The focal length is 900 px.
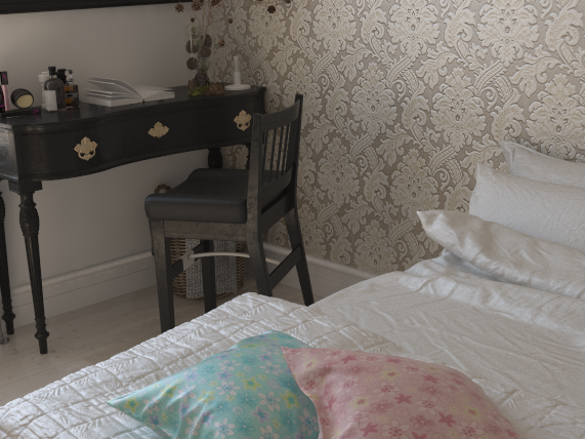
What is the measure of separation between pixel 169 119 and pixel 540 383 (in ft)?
6.33

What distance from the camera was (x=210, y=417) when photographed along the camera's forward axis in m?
1.42

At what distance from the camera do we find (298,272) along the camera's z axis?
325 cm

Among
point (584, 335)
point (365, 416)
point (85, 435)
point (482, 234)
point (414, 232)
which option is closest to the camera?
point (365, 416)

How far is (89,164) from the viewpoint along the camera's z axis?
3.05m

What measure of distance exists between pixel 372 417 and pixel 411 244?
196 centimetres

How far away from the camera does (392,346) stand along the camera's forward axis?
6.03ft

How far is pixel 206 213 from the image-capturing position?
284 cm

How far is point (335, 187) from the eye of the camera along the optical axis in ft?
11.3

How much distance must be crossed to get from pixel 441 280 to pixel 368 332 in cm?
45

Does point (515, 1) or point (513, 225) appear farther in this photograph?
point (515, 1)

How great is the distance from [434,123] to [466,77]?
21 cm

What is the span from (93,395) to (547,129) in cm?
164

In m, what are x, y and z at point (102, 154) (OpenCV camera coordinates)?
(-0.65, -0.22, 3.09)

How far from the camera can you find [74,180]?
3502mm

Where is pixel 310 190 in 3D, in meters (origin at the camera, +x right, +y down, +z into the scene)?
(0.07, -0.12, 3.57)

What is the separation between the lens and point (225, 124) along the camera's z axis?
11.3 ft

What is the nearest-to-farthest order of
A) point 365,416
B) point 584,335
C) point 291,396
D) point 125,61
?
point 365,416 → point 291,396 → point 584,335 → point 125,61

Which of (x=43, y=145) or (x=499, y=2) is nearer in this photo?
(x=499, y=2)

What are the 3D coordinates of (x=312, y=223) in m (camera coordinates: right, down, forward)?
(0.08, 0.01, 3.60)

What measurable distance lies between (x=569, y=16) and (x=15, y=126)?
1749 mm

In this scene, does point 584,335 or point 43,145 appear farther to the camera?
point 43,145

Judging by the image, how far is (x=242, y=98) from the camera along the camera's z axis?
136 inches
